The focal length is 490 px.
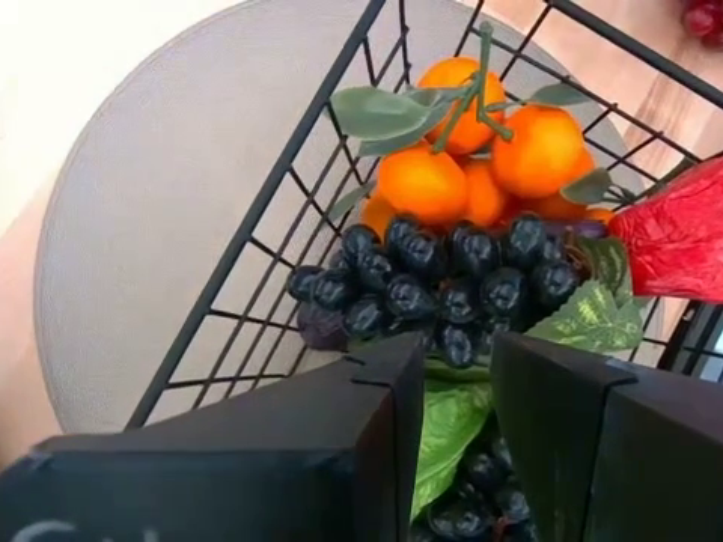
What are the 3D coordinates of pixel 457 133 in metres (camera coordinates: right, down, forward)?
(0.044, -0.064, 0.223)

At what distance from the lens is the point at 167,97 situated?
304 millimetres

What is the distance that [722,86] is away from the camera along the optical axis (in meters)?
0.33

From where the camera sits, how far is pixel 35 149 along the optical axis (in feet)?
0.98

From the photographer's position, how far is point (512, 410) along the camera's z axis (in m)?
0.09

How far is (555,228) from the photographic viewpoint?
0.22 meters

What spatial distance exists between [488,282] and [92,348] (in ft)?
0.76

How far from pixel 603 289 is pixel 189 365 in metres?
0.23

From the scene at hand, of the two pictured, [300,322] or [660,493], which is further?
[300,322]

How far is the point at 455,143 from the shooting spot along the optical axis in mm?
226

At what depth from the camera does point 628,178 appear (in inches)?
12.48

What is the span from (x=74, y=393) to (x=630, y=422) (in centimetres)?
30.6

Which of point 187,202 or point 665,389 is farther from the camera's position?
point 187,202

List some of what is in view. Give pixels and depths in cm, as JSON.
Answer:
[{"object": "red pepper", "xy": [719, 226], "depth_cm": 17.9}, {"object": "green leaf", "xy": [440, 429], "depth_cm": 22.7}]

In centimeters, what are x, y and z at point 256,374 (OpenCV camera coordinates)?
(-6.0, 6.0, 28.9)

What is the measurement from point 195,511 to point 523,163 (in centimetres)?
20.9

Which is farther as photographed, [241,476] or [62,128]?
[62,128]

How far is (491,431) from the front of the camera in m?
0.23
